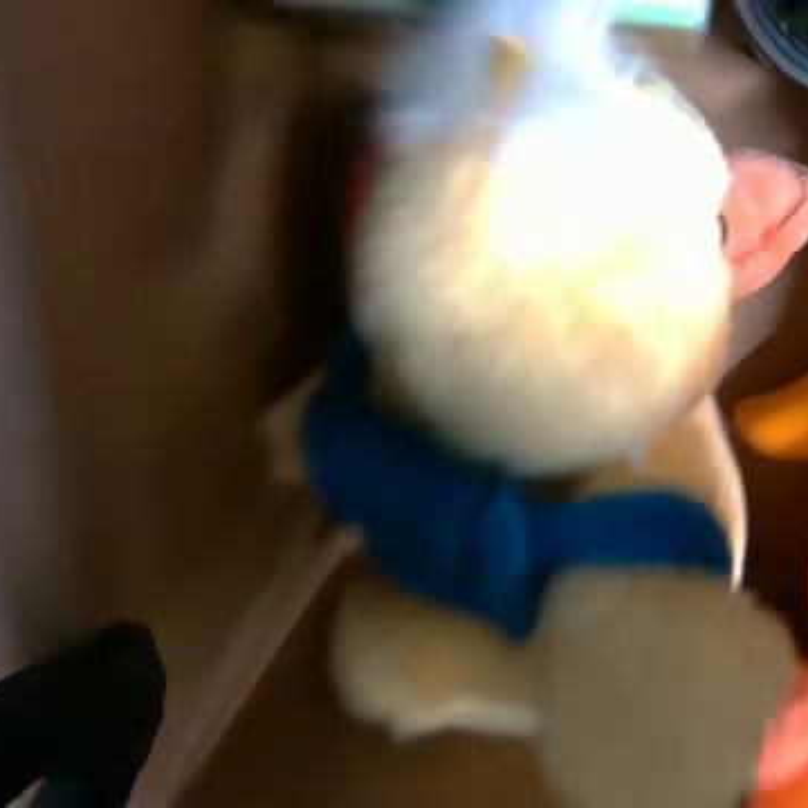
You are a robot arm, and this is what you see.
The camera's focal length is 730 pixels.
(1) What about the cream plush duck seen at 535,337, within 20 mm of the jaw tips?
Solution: nope
